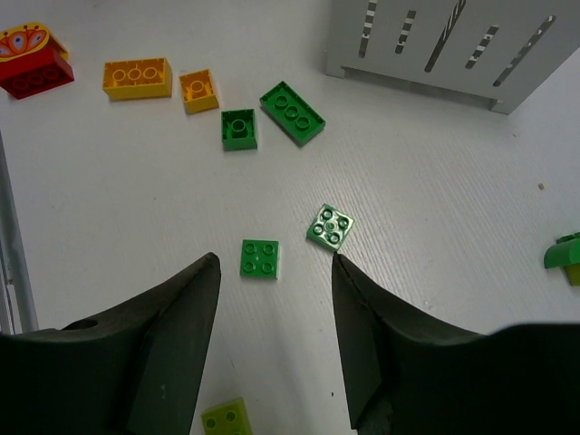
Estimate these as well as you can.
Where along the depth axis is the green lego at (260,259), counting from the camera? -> 30.7 centimeters
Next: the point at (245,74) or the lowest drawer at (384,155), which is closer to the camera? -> Lowest drawer not found
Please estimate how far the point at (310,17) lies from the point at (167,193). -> 24.7 centimeters
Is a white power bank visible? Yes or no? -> No
